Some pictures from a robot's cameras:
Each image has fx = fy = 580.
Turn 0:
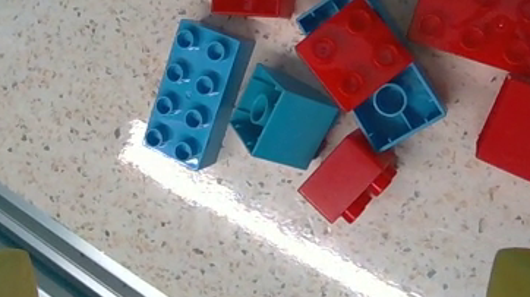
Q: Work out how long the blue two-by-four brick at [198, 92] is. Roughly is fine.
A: 6 centimetres
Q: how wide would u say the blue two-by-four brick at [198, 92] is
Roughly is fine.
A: 3 centimetres
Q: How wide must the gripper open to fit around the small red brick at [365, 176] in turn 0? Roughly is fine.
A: 3 centimetres
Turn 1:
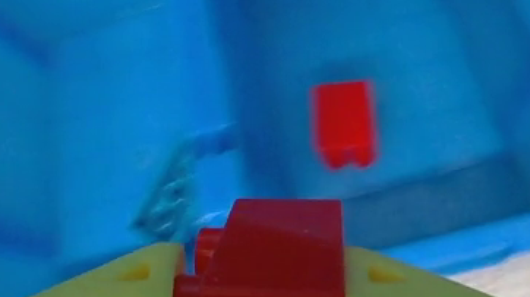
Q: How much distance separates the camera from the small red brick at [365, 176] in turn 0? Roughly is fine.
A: 22 centimetres
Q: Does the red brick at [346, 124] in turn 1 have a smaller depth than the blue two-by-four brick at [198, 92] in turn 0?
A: nope
